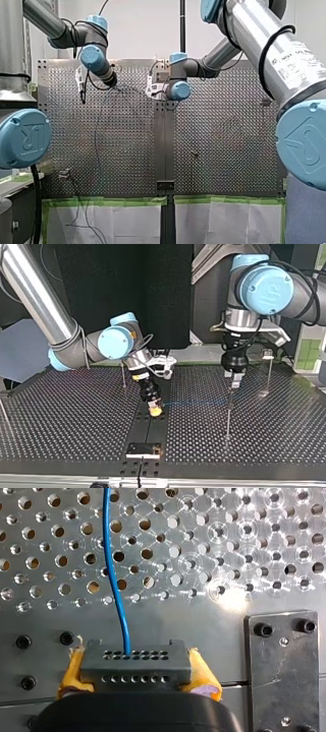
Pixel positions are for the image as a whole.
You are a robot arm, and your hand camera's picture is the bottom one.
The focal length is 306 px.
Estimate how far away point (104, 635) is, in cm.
22.1
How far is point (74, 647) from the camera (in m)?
0.22
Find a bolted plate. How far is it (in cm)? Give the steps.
Location: (282, 666)
Endpoints: (246, 671), (318, 670)
Size in the image = sqrt((318 - 246)^2 + (671 - 670)^2) = 72 px
Real size ≈ 5.1 cm
Depth = focal length * real size / size in the image = 306 * 5.1 / 72 = 21.7 cm
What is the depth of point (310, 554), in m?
0.22
